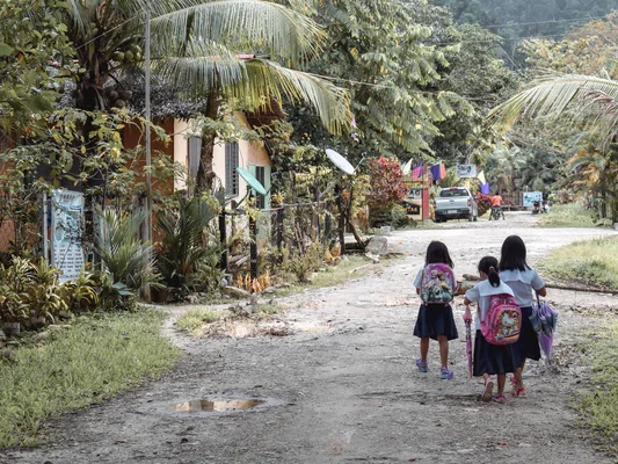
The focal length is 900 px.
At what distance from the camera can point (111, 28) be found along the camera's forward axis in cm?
1299

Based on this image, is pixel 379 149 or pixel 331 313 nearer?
pixel 331 313

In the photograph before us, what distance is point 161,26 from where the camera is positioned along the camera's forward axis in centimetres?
1295

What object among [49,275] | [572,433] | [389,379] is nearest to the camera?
[572,433]

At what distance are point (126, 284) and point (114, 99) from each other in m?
2.84

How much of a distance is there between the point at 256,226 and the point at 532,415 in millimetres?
9445

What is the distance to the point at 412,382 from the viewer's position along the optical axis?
818cm

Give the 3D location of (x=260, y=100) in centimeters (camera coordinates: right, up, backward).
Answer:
(-88, 239, -1639)

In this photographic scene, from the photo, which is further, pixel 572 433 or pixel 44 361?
pixel 44 361

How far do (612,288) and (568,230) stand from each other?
16617mm

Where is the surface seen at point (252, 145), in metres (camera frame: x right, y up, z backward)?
(-1.42, 2.16, -22.58)

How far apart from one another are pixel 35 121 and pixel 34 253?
430 cm

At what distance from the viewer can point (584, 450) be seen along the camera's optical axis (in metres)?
5.90

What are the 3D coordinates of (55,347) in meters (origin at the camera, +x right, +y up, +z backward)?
(-2.70, -1.23, -9.63)

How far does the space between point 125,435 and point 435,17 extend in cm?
3485

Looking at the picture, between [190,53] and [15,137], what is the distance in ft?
10.3

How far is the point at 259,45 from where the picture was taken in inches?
546

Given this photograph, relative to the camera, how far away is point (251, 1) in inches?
515

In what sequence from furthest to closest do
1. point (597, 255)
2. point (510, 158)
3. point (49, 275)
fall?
point (510, 158)
point (597, 255)
point (49, 275)

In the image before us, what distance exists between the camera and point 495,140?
1240 inches

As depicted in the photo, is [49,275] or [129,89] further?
[129,89]

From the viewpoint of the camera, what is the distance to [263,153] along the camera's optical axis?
931 inches

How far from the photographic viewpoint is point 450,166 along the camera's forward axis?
49819 millimetres
